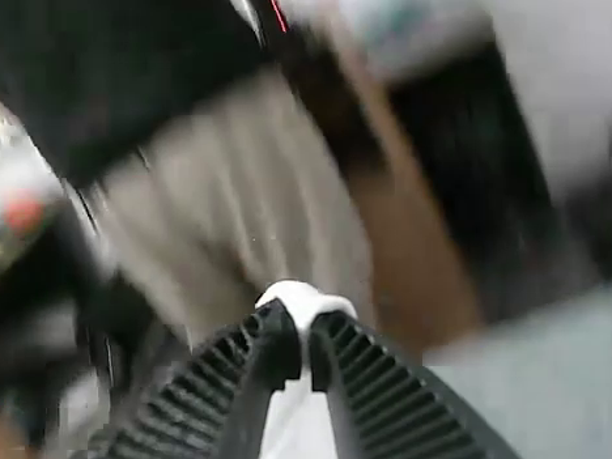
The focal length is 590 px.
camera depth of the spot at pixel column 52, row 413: 1.91 m
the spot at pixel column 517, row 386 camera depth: 0.47 m
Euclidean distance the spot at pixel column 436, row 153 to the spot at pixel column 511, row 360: 0.92 m
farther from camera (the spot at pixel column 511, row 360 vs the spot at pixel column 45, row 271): The spot at pixel column 45, row 271
